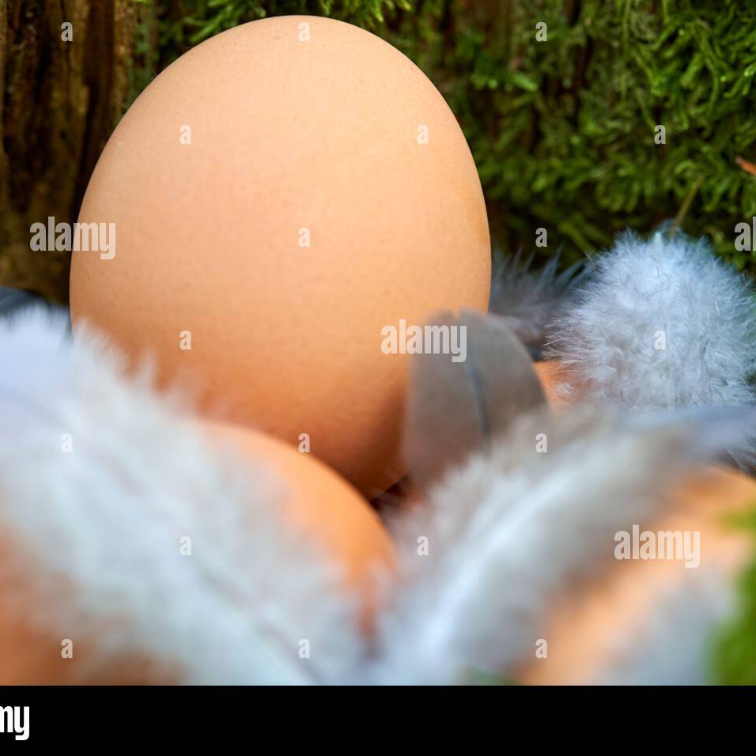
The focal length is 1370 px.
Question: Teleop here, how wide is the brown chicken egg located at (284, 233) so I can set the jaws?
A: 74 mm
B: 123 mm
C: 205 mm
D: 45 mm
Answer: D

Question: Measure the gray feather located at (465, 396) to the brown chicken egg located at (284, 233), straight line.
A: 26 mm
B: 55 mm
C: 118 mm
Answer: A

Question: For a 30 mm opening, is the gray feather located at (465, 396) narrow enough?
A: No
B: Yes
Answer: B

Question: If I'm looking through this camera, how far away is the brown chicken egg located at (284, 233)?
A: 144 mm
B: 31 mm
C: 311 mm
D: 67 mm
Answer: A

